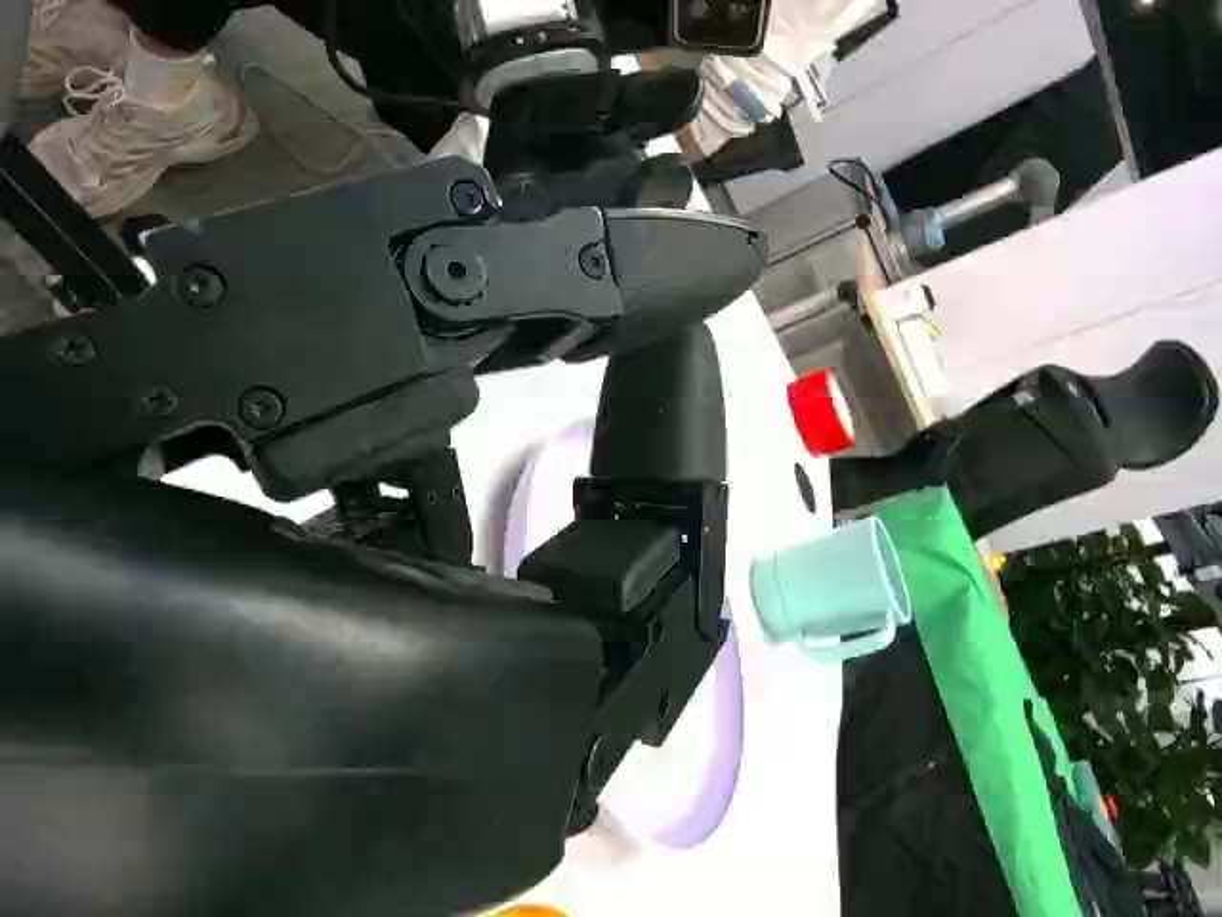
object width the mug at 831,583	111mm.
